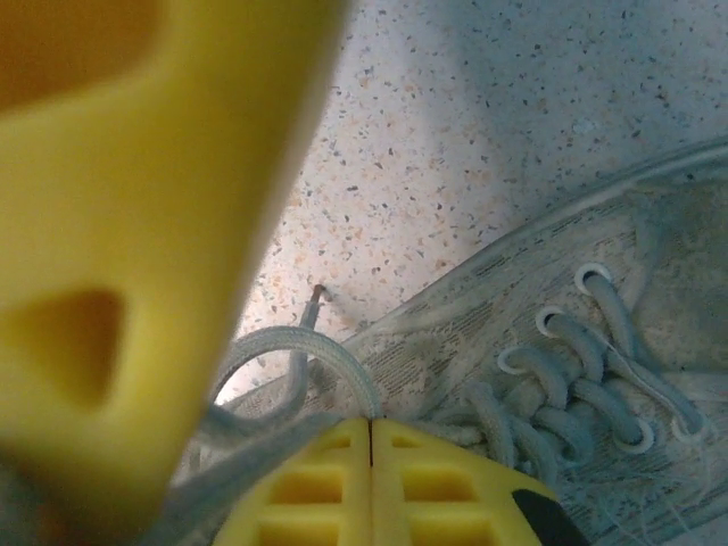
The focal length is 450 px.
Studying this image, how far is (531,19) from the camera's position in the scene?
0.188 metres

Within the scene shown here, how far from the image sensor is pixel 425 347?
11.5cm

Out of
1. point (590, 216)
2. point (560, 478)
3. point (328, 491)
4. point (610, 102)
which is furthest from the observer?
point (610, 102)

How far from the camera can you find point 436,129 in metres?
0.183

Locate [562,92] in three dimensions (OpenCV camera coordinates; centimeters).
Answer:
(8.0, -7.5, 18.0)

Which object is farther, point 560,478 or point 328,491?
point 560,478

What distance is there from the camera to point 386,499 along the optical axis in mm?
61

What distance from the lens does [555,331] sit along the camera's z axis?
0.365 ft

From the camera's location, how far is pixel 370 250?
6.94 inches

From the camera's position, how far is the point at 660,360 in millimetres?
121

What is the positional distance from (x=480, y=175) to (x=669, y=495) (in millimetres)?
120

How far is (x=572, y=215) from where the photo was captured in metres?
0.124

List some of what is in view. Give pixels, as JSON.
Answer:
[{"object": "laces", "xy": [302, 353]}]

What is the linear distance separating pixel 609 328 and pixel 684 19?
15.2cm

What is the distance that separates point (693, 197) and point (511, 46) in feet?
0.345

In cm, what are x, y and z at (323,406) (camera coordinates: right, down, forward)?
(-1.1, 3.5, 12.0)

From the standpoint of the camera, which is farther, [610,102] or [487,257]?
[610,102]

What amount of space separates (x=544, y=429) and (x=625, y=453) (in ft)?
0.079
